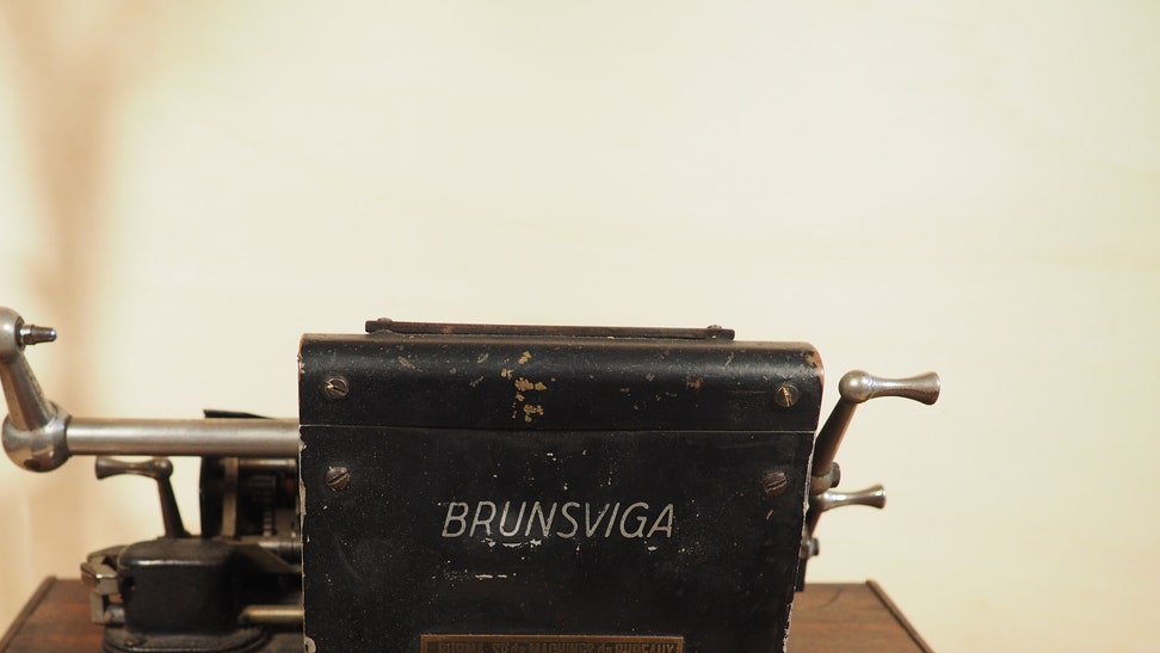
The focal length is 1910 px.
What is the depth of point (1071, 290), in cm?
83.5
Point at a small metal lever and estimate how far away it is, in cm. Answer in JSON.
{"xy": [849, 405], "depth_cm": 59.3}
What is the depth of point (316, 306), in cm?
82.1
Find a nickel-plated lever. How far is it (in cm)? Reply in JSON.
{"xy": [41, 414], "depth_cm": 59.6}
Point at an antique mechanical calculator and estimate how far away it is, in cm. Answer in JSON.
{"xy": [467, 542], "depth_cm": 56.8}
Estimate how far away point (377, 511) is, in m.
0.56
